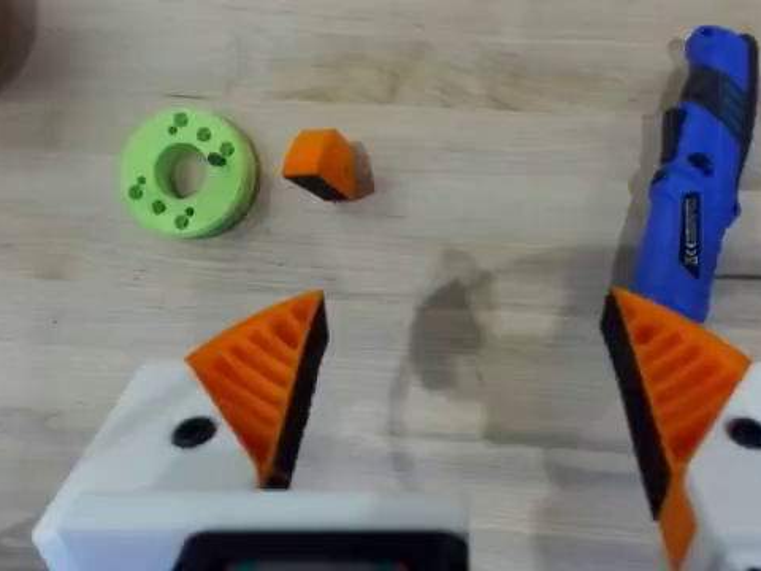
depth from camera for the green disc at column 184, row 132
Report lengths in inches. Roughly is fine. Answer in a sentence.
The green disc at column 184, row 132 is at a depth of 15 inches.
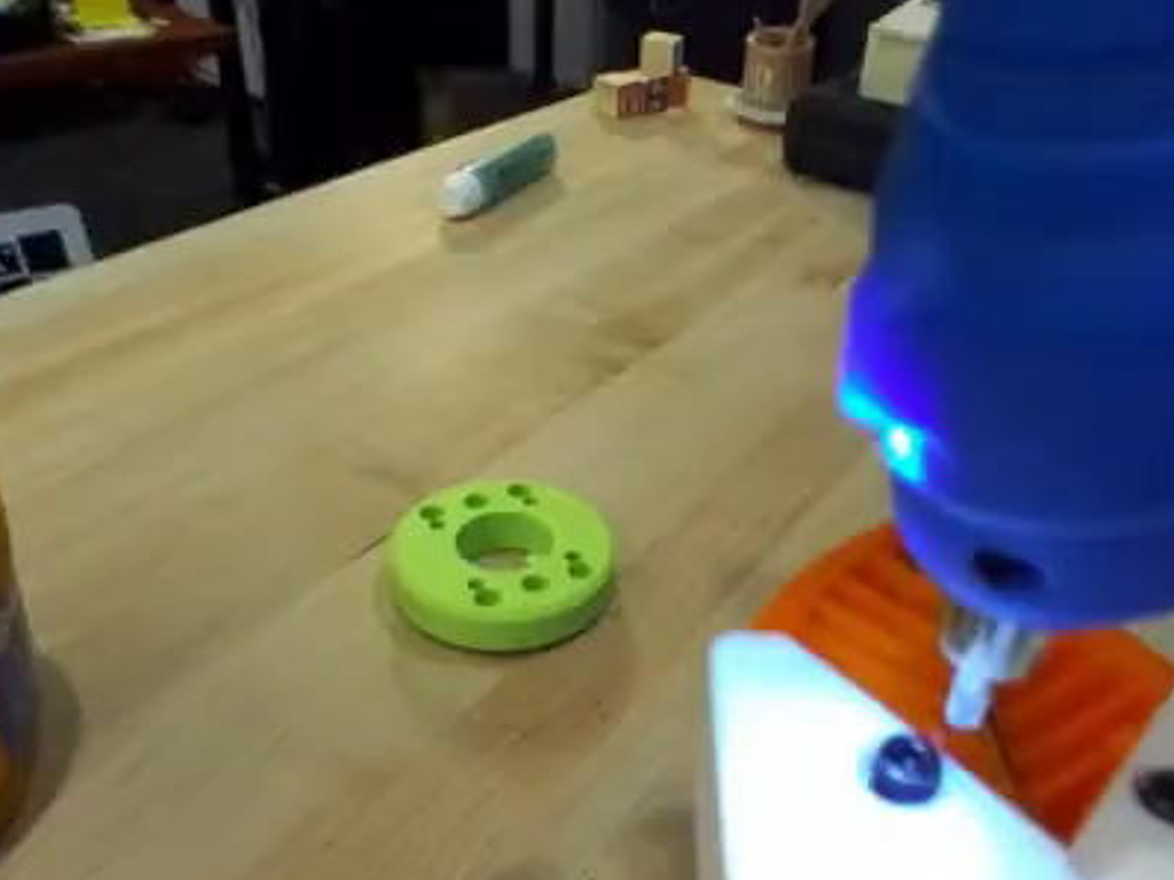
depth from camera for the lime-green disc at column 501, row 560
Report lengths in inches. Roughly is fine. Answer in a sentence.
The lime-green disc at column 501, row 560 is at a depth of 17 inches.
